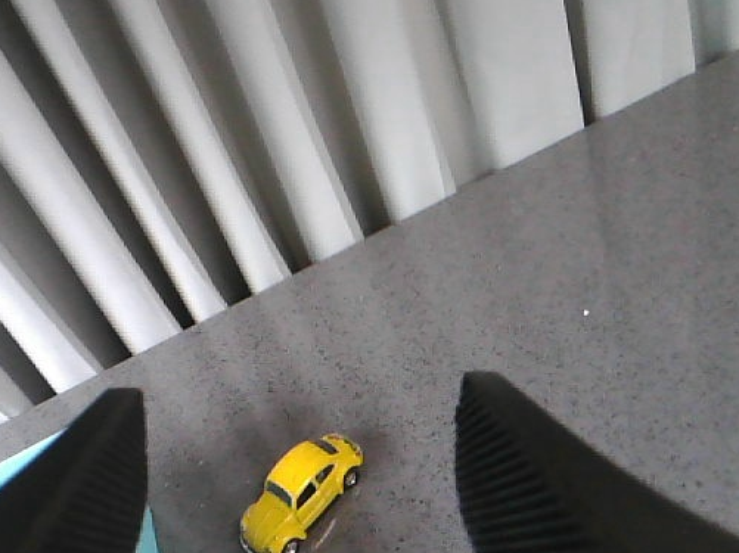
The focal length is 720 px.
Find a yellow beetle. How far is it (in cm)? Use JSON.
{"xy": [314, 472], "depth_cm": 54.9}
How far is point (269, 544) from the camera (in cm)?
53.2
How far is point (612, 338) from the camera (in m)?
0.602
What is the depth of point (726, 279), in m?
0.610
